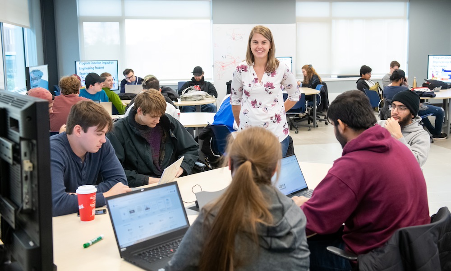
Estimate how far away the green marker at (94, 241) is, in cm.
173.1
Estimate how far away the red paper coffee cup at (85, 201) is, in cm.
193.2
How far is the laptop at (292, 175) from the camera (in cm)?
239.3
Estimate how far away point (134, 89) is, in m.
7.719
